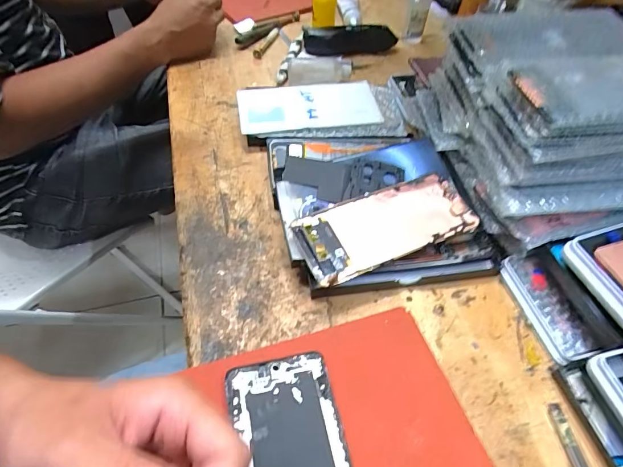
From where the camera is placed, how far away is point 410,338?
31.7 cm

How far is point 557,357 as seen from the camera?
305 millimetres

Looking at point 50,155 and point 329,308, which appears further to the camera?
point 50,155

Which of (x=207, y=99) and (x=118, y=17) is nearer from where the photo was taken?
(x=207, y=99)

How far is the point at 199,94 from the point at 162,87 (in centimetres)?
51.5

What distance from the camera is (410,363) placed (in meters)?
0.305

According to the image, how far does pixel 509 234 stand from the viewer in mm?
335

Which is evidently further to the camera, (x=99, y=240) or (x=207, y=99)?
(x=99, y=240)

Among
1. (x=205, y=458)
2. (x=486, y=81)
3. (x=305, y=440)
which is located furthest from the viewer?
(x=486, y=81)

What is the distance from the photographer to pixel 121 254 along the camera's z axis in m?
1.161

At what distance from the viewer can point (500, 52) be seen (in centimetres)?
33.2

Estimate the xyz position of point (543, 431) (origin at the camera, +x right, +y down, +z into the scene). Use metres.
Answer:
(0.163, 0.139, 0.280)

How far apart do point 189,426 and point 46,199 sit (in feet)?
1.820

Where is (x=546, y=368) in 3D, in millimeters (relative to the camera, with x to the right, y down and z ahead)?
(182, 105, 308)

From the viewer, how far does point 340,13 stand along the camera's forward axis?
620mm

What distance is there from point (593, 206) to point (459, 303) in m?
0.134

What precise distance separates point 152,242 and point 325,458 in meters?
1.075

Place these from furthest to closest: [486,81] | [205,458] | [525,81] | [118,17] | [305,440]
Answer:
[118,17]
[486,81]
[525,81]
[305,440]
[205,458]

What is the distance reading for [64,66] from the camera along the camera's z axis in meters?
0.468

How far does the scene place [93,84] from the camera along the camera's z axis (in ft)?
1.576

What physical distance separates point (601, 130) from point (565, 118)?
35mm

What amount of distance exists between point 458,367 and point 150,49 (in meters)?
0.461

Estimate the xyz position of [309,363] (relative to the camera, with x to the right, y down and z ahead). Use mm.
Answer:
(-1, 96, 292)
